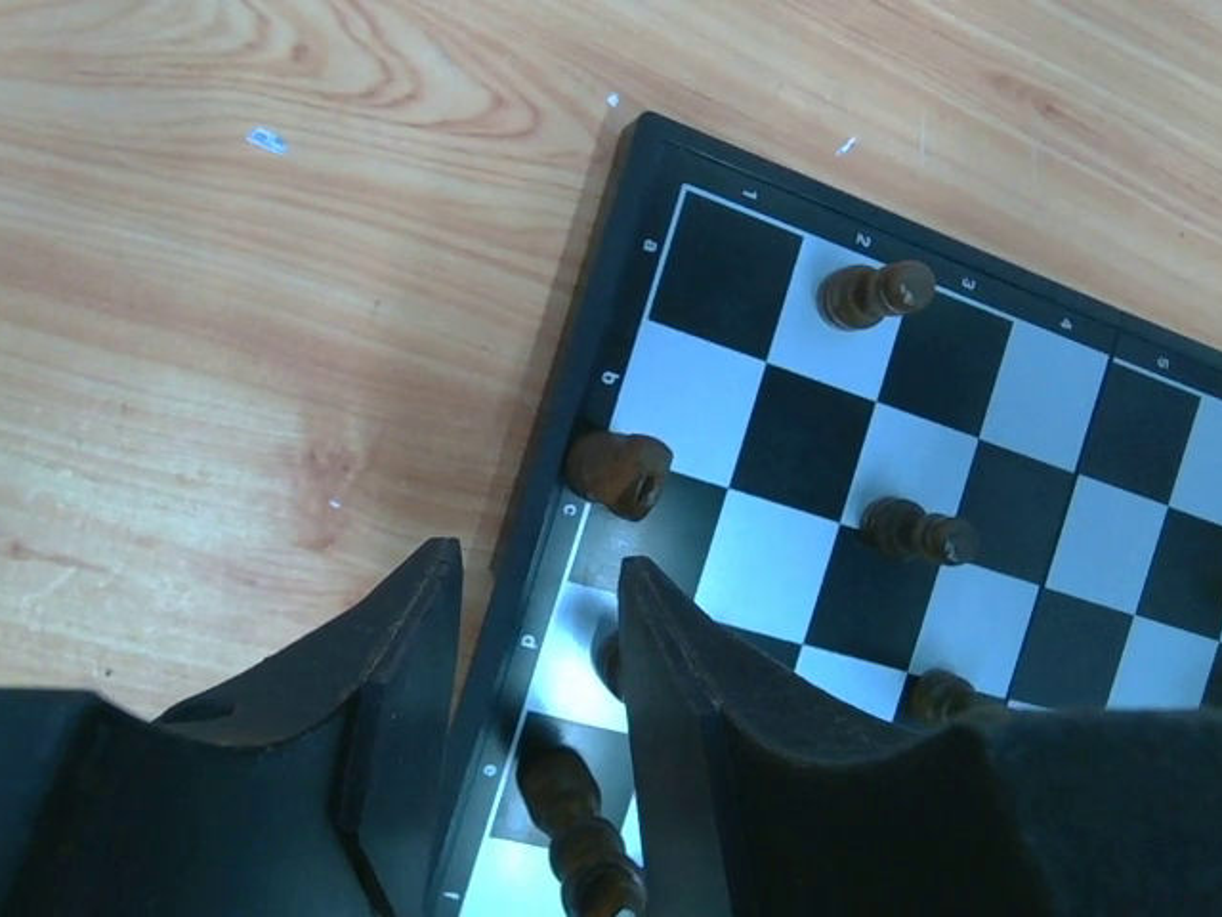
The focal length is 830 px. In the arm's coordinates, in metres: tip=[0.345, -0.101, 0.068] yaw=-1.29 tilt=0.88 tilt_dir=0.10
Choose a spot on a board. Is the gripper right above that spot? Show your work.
Board: at (1125, 453)
Spot straight below the gripper: (500, 543)
Offset right in the picture: about 0.170 m
Offset up in the picture: about 0.024 m
Picture right, in the arm's axes = (cos(yaw), sin(yaw)) = (cos(-1.29), sin(-1.29)) = (0.277, -0.961)
Picture up, in the arm's axes = (-sin(yaw), cos(yaw)) = (0.961, 0.277)
Move = offset right * picture right + offset up * picture up = 0.170 * (0.277, -0.961) + 0.024 * (0.961, 0.277) = (0.070, -0.157) m
New position = tip + move = (0.345, -0.101) + (0.070, -0.157) = (0.415, -0.258) m
Length of the move = sqrt(0.070^2 + (-0.157)^2) = 0.172 m
Lined up (within 0.02 m)? 0.172 >= 0.02, so no
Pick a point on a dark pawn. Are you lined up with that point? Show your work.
Dark pawn: at (867, 295)
Spot straight below the gripper: (500, 543)
Offset right in the picture: about 0.078 m
Offset up in the picture: about 0.058 m
Picture right, in the arm's axes = (cos(yaw), sin(yaw)) = (cos(-1.29), sin(-1.29)) = (0.277, -0.961)
Picture up, in the arm's axes = (-sin(yaw), cos(yaw)) = (0.961, 0.277)
Move = offset right * picture right + offset up * picture up = 0.078 * (0.277, -0.961) + 0.058 * (0.961, 0.277) = (0.077, -0.059) m
New position = tip + move = (0.345, -0.101) + (0.077, -0.059) = (0.422, -0.160) m
Length of the move = sqrt(0.077^2 + (-0.059)^2) = 0.097 m
Lined up (within 0.02 m)? 0.097 >= 0.02, so no
